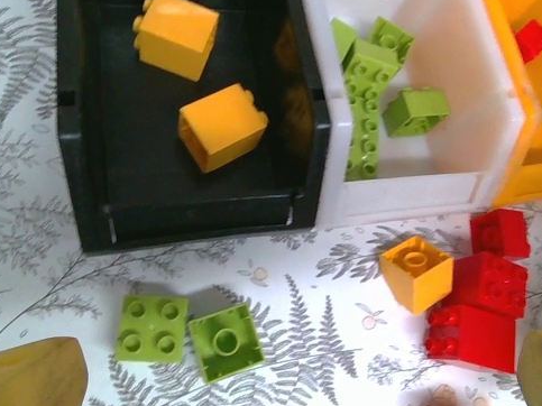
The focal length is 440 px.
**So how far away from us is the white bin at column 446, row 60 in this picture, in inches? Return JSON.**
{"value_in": 11.3}

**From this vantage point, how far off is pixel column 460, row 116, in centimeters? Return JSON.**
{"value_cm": 27.9}

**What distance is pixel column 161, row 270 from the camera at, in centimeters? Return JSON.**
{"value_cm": 24.7}

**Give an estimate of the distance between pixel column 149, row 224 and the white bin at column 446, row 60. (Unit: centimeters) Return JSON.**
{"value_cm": 21.9}

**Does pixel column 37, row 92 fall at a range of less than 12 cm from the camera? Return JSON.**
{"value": false}

